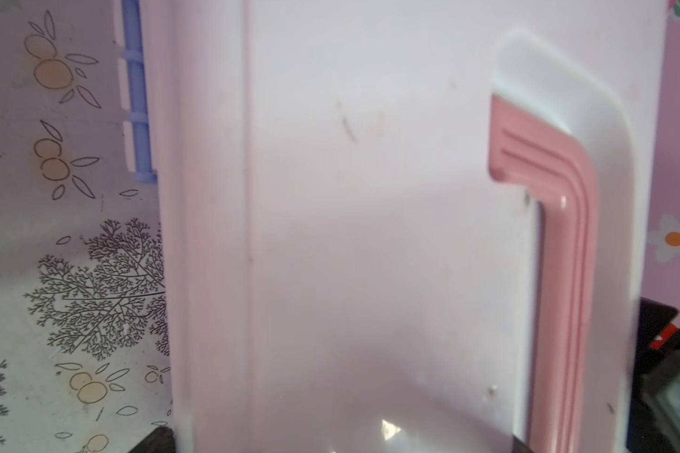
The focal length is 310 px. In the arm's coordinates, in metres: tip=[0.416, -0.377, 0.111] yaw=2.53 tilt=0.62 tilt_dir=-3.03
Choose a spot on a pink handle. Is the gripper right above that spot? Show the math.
Pink handle: at (537, 156)
Where the gripper would land: (248, 345)
Gap right in the picture ~ 0.037 m
Gap up in the picture ~ 0.075 m
Picture right, in the arm's axes = (cos(yaw), sin(yaw)) = (cos(2.53), sin(2.53)) = (-0.819, 0.574)
Picture up, in the arm's axes = (-sin(yaw), cos(yaw)) = (-0.574, -0.819)
Move = gap right * picture right + gap up * picture up = 0.037 * (-0.819, 0.574) + 0.075 * (-0.574, -0.819) = (-0.073, -0.040) m
Goal = tip + move = (0.416, -0.377) + (-0.073, -0.040) = (0.343, -0.417) m
Distance to move = sqrt((-0.073)**2 + (-0.040)**2) = 0.083 m
Lined up (within 0.02 m)? 0.083 >= 0.02, so no
